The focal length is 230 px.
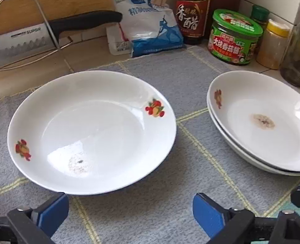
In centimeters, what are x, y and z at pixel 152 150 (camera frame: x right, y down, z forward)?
(0.2, 2.9, 23.2)

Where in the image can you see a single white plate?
[92,133]

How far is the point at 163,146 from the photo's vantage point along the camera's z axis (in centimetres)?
22.8

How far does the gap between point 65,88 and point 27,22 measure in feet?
0.423

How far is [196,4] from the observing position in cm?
40.3

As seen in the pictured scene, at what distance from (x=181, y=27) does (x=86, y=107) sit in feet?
0.911

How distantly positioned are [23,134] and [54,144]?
1.46 inches

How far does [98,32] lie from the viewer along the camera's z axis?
0.460 m

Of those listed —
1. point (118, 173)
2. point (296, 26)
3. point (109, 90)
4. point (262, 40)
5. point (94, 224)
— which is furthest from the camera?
point (262, 40)

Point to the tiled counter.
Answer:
(59, 63)

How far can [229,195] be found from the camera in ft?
0.726

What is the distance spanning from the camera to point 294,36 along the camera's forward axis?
36.4 cm

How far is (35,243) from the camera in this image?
0.212ft

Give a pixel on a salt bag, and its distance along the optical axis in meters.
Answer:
(150,22), 0.392 meters

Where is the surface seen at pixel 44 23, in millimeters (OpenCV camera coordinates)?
(-154, -150, 301)

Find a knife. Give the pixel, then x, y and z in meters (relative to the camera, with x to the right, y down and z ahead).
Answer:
(9,47), at (-0.204, -0.115, 0.286)

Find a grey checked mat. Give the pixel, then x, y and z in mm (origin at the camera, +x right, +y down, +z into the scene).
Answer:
(134,231), at (-13, 96, 188)

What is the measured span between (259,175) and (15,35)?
1.231ft

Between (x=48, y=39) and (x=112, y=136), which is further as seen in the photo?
(x=48, y=39)

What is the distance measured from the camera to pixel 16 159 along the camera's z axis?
7.54 inches

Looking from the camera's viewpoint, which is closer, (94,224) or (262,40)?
(94,224)

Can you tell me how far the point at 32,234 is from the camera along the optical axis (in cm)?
7.1
